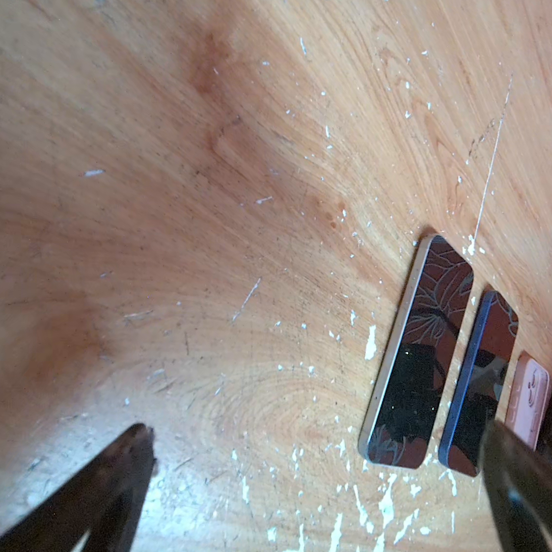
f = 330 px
Looking down the gripper's axis, the fingertips are behind the pink phone case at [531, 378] by 217 mm.
Compared with the fingertips, the pink phone case sits off to the side by 257 mm right.
